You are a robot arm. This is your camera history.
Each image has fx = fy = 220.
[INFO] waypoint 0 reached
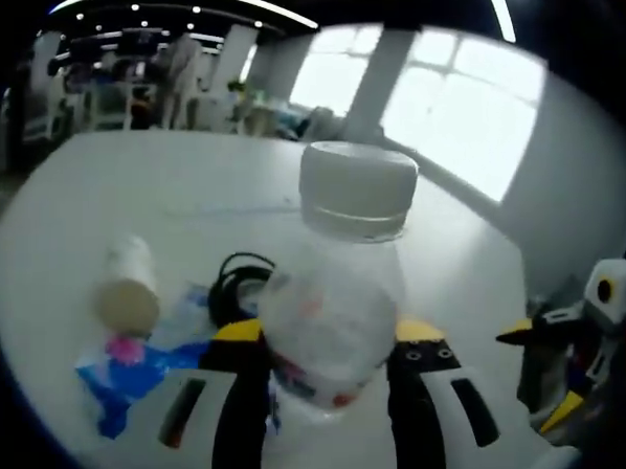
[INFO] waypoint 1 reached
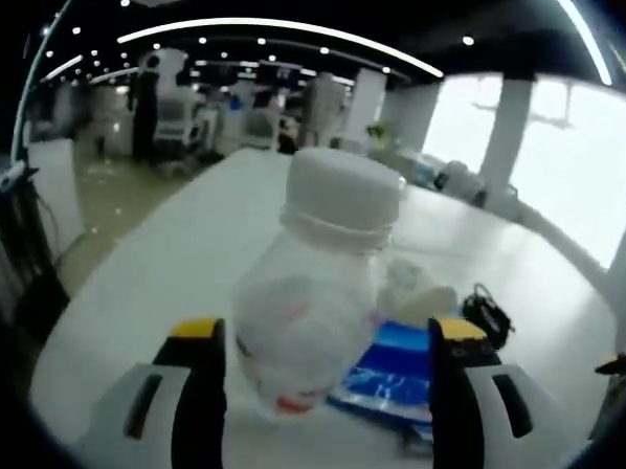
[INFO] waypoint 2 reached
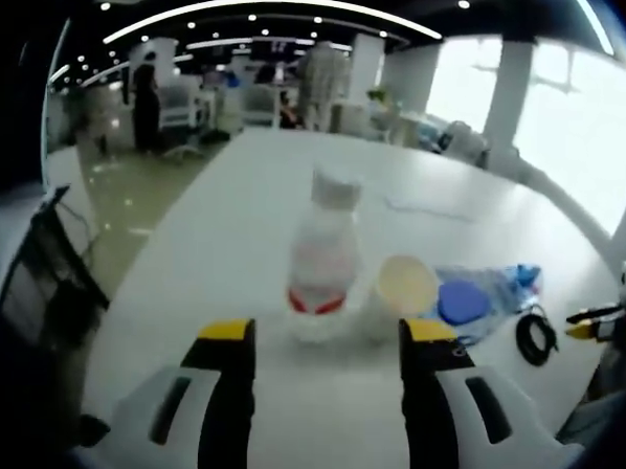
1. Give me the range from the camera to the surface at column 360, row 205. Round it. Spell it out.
Forty-four centimetres.
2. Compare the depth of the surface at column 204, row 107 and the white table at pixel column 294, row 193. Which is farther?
The surface at column 204, row 107.
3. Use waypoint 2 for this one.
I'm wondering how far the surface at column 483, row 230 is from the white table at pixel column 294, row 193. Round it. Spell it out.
Forty-seven centimetres.
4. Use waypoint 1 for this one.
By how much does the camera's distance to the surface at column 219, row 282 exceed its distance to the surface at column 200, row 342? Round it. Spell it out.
Fifteen centimetres.
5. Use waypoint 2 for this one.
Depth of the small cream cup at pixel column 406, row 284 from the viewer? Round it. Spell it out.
Nineteen centimetres.
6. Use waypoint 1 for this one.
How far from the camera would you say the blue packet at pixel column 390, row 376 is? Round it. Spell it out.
Fourteen centimetres.
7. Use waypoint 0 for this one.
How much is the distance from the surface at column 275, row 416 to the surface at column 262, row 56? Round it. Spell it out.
Six hundred forty-seven centimetres.
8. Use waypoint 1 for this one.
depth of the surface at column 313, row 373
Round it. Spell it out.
Eight centimetres.
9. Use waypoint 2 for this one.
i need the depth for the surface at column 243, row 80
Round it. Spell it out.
Two hundred forty-nine centimetres.
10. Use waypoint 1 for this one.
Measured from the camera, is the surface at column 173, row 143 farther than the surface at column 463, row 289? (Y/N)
Y.
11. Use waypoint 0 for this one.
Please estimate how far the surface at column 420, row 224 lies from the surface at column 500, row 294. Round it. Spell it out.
Thirty-five centimetres.
